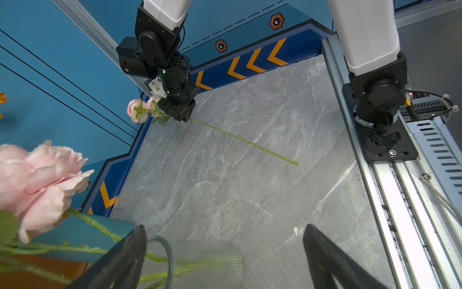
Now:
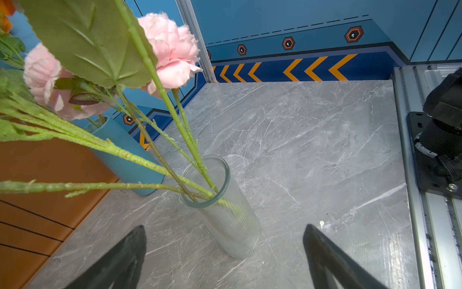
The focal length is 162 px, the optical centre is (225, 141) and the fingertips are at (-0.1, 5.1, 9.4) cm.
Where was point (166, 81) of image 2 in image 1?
[35, 224]
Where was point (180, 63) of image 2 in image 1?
[46, 193]
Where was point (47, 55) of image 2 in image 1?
out of view
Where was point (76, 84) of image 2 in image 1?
out of view
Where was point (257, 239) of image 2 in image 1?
[241, 272]
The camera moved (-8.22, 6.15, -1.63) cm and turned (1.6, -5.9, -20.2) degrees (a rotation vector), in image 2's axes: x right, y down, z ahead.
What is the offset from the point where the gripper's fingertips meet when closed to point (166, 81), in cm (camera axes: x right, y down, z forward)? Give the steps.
Same point in image 1: (35, 224)
Lens distortion: small
Corrected for the turn = (35, 224) rotated by (-1.6, 5.9, 20.2) degrees = (54, 159)
Parallax in x = 54 - 166 = -112 px
Pixels from centre = 54 - 225 = -171 px
Depth = (focal length × move right - pixels from centre × move ahead) / parallax = (162 × (-8.22) - (-171) × (-1.63)) / (-112) = (-1331.64 - 278.73) / (-112) = -1610.37 / (-112) = 14.4 cm
Right of the camera ≈ -5.2 cm
Down from the camera ≈ -5.0 cm
Offset = (right, down, depth) - fingertips = (-5.2, -5.0, 14.4) - (-0.1, 5.1, 9.4) = (-5.1, -10.1, 5.0) cm
Would closing now pinch that exact spot? no
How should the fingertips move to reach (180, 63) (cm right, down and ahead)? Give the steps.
Same point in image 1: (46, 193)
Lens distortion: small
Corrected for the turn = (46, 193) rotated by (-1.6, 5.9, 20.2) degrees = (72, 136)
Parallax in x = 72 - 180 = -108 px
Pixels from centre = 72 - 225 = -153 px
Depth = (focal length × move right - pixels from centre × move ahead) / parallax = (162 × (-8.22) - (-153) × (-1.63)) / (-108) = (-1331.64 - 249.39) / (-108) = -1581.03 / (-108) = 14.6 cm
Right of the camera ≈ -4.1 cm
Down from the camera ≈ -6.5 cm
Offset = (right, down, depth) - fingertips = (-4.1, -6.5, 14.6) - (-0.1, 5.1, 9.4) = (-4.0, -11.6, 5.2) cm
Would closing now pinch that exact spot? no
